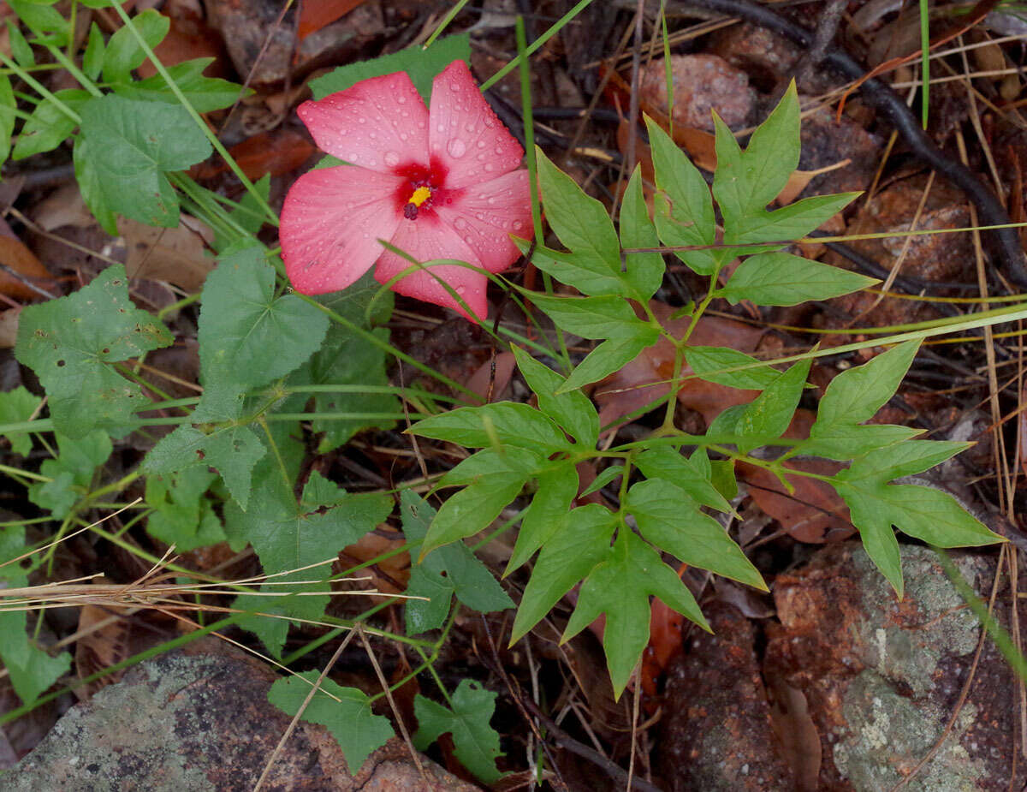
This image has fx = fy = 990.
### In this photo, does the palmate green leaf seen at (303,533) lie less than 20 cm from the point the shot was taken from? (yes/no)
No

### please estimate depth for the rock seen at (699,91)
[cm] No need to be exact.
40 cm

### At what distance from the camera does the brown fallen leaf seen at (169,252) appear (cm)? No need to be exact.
42 cm

